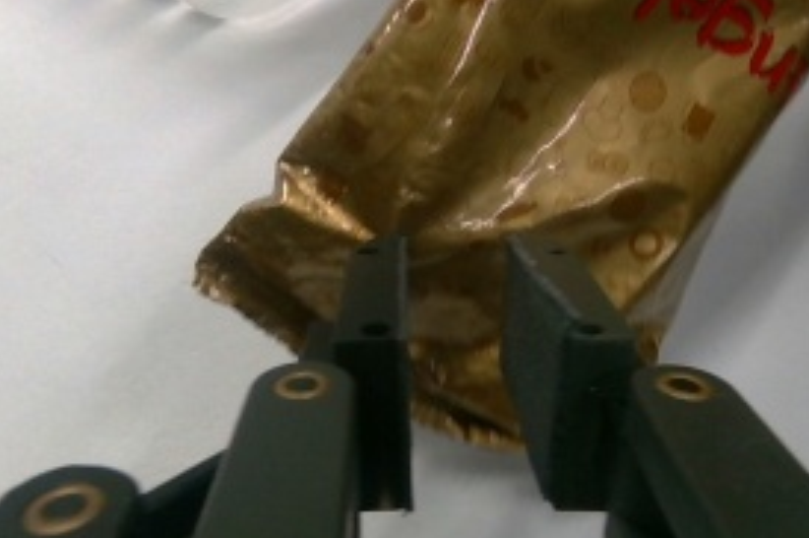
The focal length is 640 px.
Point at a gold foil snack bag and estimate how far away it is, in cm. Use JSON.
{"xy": [559, 96], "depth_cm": 11.9}
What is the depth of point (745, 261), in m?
0.163
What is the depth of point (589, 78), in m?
0.118
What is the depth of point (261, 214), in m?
0.112
